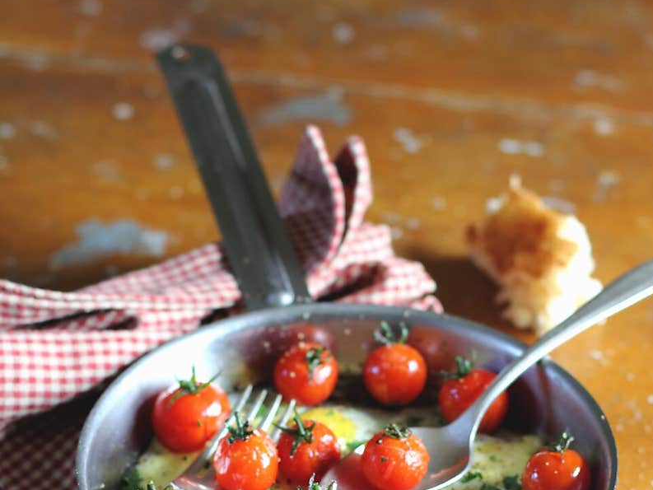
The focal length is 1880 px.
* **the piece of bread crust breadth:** 5.4 centimetres
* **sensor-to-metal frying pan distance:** 88.2 centimetres
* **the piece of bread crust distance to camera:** 94.0 centimetres
